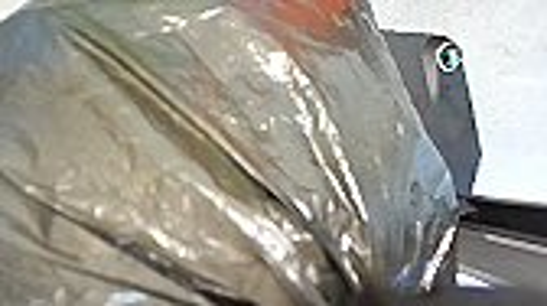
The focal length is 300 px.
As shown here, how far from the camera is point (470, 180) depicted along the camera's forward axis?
0.56 m

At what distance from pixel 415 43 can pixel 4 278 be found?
637 millimetres

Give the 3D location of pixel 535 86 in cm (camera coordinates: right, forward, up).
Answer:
(97.7, 109.7, 25.0)

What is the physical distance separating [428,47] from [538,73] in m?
0.88

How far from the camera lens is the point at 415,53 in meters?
0.56

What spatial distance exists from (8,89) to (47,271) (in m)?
0.08

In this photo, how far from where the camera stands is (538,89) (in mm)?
1103

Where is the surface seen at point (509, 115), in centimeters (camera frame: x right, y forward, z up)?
(85.1, 106.3, 13.6)

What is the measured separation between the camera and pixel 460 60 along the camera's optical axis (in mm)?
562

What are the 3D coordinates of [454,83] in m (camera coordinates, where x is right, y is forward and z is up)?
(0.354, 0.578, 0.138)

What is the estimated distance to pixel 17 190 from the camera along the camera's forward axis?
0.324 feet

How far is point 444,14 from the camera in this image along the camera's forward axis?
962 mm

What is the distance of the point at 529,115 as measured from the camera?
1.09 metres

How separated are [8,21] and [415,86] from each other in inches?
22.22

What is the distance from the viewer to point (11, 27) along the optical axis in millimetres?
137

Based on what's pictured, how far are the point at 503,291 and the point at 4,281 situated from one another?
139 millimetres

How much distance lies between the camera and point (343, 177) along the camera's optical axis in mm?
131
